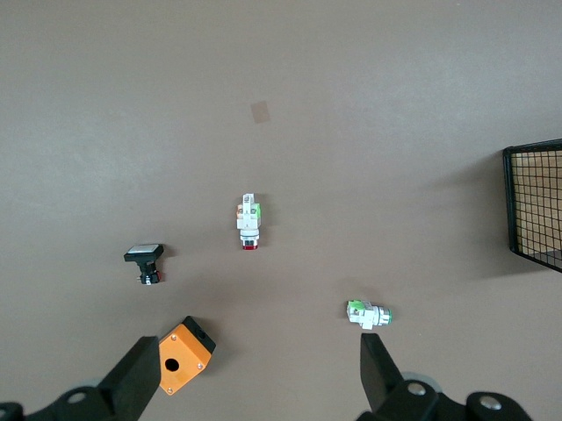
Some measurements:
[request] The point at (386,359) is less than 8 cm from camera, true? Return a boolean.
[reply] false
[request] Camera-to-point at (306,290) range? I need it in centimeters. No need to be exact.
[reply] 54 cm
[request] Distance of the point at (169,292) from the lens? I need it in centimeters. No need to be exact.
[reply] 56 cm
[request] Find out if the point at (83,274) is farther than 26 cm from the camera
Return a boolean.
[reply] true
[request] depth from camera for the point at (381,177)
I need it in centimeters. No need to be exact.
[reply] 51 cm
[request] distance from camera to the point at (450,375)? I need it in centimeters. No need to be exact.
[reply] 55 cm
